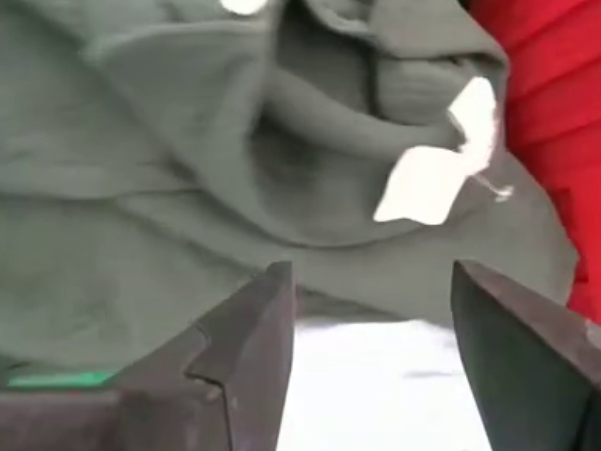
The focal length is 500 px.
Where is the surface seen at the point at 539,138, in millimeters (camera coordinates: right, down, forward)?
(148, -54, 302)

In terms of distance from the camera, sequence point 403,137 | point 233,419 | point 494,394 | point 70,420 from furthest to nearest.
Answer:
point 403,137
point 494,394
point 233,419
point 70,420

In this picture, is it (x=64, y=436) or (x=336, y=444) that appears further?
(x=336, y=444)

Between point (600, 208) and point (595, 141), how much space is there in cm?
3.7

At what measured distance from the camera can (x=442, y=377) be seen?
0.879 ft

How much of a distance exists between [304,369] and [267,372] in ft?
0.582

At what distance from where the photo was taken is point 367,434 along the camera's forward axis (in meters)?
0.255

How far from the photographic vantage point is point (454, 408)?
26.7 centimetres

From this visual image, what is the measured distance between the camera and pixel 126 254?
220 mm

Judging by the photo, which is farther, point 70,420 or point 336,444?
point 336,444

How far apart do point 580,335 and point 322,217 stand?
145 millimetres

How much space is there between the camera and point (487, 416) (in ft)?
0.299

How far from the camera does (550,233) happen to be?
0.265 m

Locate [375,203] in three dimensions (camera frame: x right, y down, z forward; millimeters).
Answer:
(32, -9, 212)

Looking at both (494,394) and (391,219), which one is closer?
(494,394)

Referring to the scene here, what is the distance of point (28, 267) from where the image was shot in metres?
0.213

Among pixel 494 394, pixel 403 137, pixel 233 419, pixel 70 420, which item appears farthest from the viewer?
pixel 403 137

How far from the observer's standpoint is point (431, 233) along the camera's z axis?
0.767 ft

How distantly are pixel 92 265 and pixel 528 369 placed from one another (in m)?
0.189

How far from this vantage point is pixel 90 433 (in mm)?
36

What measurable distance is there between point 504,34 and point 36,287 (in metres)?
0.307

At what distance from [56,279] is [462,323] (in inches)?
6.97

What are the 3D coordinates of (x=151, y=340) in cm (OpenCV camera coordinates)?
(-6.4, 4.9, 22.3)
